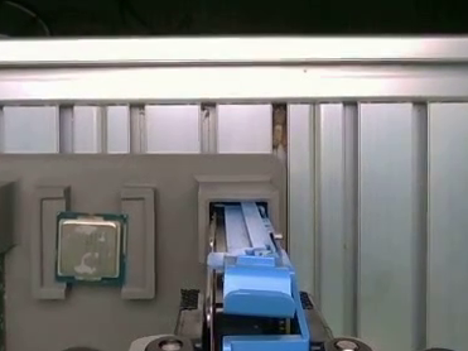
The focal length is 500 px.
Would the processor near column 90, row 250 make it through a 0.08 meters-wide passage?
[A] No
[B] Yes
B
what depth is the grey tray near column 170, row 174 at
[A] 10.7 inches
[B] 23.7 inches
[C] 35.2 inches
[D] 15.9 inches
A
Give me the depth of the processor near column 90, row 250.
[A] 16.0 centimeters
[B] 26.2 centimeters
B
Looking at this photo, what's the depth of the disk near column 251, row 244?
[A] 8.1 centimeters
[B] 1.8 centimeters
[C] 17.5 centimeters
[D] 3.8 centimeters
C
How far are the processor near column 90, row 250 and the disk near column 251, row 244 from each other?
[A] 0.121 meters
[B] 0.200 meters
A
